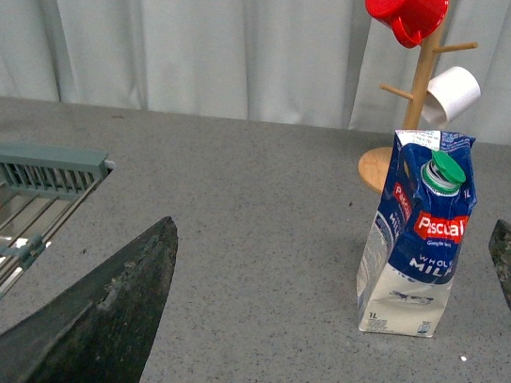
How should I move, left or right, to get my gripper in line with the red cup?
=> Right.
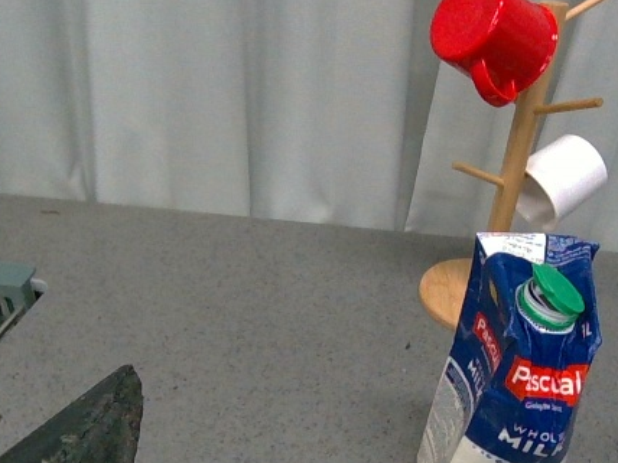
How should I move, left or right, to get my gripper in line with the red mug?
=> Right.
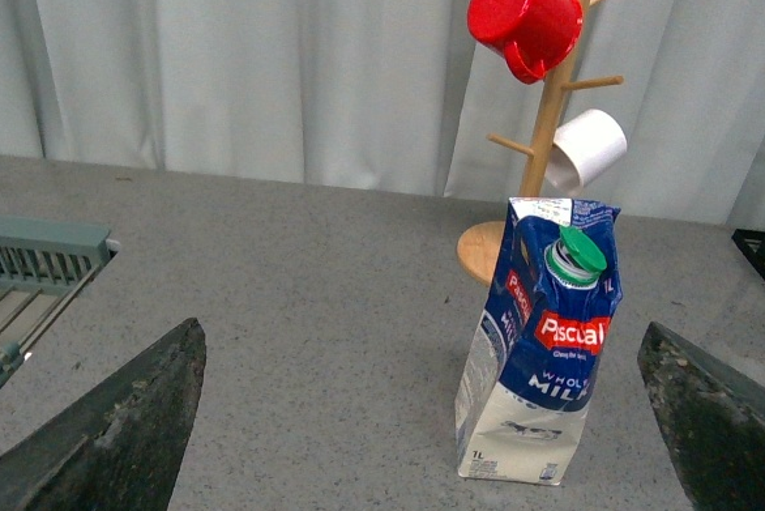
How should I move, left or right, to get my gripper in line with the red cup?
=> Right.
